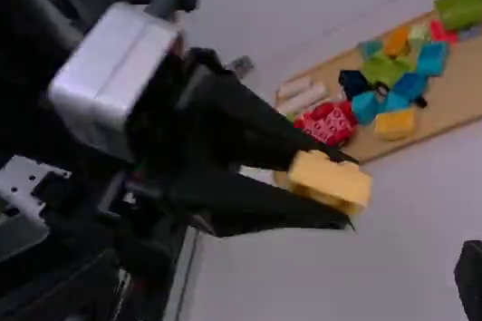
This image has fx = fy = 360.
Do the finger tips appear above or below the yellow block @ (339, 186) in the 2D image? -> Below.
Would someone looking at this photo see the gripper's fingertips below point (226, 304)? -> No.
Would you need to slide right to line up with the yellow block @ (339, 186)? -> Yes.
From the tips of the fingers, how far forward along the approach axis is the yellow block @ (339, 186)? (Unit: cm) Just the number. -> 5.3
